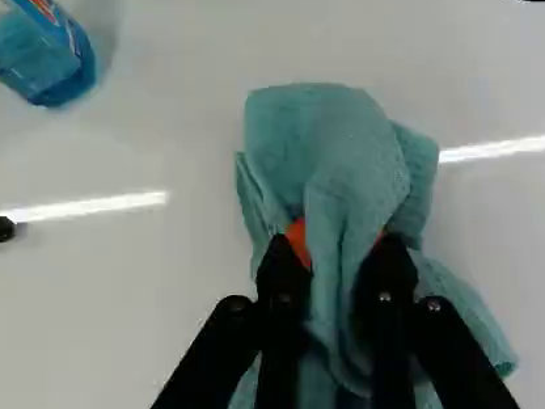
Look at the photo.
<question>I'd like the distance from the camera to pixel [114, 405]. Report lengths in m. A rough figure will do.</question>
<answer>around 0.21 m</answer>
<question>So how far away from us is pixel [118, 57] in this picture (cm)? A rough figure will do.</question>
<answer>around 29 cm</answer>
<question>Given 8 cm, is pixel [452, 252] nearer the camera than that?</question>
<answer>no</answer>
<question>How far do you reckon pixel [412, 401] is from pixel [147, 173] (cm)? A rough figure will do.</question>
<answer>around 22 cm</answer>
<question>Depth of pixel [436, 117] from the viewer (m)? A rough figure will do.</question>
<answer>around 0.22 m</answer>
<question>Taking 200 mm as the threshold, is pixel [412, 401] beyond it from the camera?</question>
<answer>no</answer>
